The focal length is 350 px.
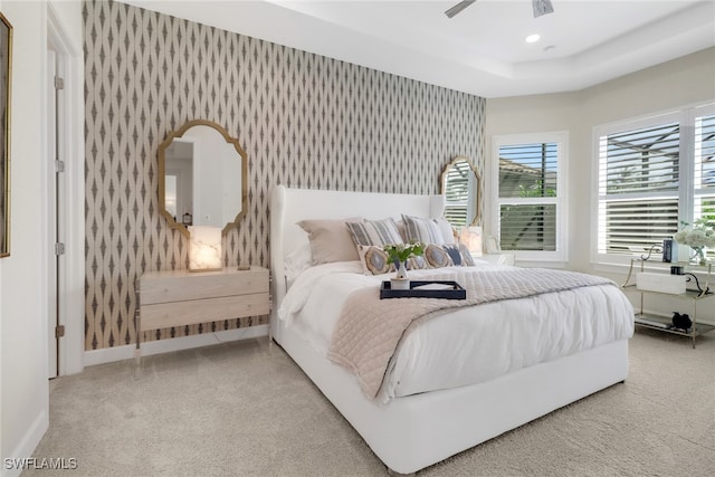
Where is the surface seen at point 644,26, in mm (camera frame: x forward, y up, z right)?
(3281, 1983, 2677)

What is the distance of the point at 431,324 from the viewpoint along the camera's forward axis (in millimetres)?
1495

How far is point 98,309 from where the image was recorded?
2.63m

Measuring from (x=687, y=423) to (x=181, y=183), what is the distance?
3.63 meters

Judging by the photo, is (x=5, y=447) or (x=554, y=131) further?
(x=554, y=131)

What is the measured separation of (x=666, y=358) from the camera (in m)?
2.75

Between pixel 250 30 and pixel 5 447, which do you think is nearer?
pixel 5 447

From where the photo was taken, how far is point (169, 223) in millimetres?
2855

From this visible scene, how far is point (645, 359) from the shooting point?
2.73 m

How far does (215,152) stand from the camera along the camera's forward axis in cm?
301

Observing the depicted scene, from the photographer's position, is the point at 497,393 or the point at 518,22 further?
the point at 518,22

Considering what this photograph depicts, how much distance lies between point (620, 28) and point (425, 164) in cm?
220

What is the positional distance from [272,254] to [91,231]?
52.9 inches

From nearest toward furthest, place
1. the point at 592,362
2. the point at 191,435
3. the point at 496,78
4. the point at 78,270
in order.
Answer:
the point at 191,435, the point at 592,362, the point at 78,270, the point at 496,78

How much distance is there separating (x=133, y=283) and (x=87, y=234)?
0.48 m

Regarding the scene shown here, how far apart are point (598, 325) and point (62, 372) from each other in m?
3.49

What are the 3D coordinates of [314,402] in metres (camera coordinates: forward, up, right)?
(2.05, -0.96, -0.25)

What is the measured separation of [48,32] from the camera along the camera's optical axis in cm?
210

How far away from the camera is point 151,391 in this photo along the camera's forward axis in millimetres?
2188

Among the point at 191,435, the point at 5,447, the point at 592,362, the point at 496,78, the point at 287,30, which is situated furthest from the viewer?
the point at 496,78

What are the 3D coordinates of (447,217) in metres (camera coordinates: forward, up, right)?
(4.46, 0.27, 1.14)

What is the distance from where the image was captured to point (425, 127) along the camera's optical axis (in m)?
4.17

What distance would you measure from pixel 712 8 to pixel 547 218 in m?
2.36
